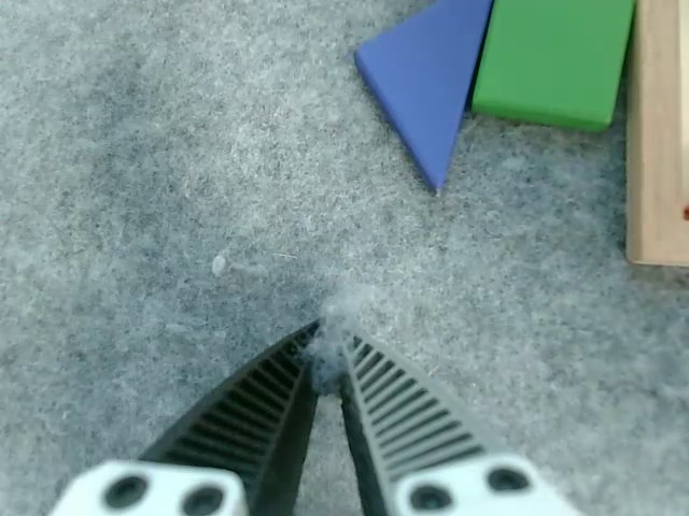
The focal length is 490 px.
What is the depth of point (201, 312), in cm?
14.7
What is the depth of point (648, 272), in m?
0.124
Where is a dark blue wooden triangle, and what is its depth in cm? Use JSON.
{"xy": [431, 75], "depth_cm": 13.4}
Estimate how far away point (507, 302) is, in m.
0.130
